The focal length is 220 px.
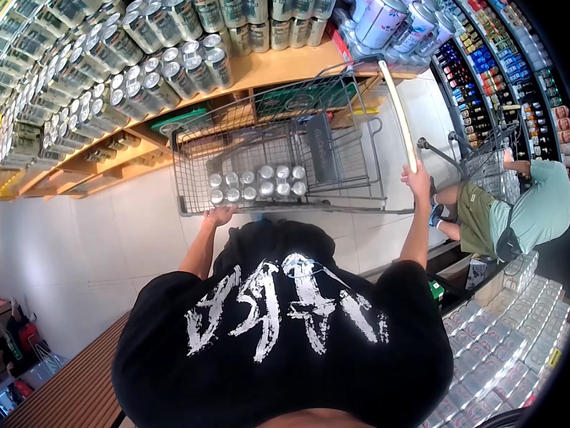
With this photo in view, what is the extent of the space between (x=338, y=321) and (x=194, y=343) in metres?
0.19

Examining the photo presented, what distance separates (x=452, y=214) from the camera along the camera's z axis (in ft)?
4.92

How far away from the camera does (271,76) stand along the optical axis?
0.65 metres

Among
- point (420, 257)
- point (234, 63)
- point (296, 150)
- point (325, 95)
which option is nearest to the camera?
point (420, 257)

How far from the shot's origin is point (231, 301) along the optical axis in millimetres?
318

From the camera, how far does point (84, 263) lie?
126.2 cm

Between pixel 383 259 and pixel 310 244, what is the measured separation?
1161mm

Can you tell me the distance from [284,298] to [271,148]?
827mm

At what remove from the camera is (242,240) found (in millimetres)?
572

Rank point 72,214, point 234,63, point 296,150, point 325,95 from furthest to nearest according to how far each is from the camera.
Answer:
1. point 72,214
2. point 296,150
3. point 325,95
4. point 234,63

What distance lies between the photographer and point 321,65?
660mm

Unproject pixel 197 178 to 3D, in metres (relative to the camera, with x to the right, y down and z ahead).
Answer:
(-0.398, -0.163, 0.937)

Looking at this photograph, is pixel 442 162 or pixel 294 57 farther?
pixel 442 162

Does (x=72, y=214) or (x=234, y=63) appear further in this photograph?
(x=72, y=214)

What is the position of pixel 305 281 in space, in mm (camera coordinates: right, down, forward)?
(36, 114, 361)

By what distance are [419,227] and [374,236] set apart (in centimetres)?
106.9

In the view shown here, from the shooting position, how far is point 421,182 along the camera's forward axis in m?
0.49

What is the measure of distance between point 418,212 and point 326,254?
10.72 inches

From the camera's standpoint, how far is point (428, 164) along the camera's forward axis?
1.39 m

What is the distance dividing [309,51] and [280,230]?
2.130 feet

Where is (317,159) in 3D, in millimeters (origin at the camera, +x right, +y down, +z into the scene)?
(131, -217, 854)

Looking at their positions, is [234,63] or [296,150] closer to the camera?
[234,63]

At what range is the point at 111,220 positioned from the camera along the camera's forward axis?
123.5 cm
